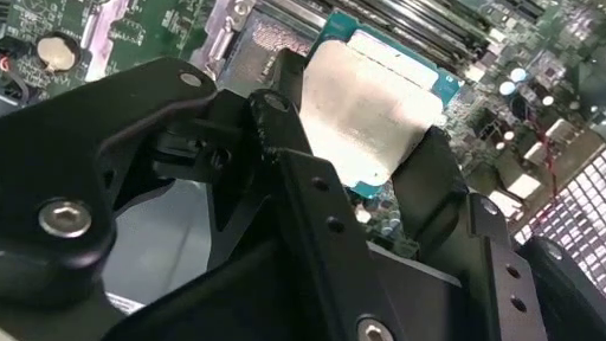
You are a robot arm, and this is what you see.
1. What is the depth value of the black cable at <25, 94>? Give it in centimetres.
26.4 centimeters.
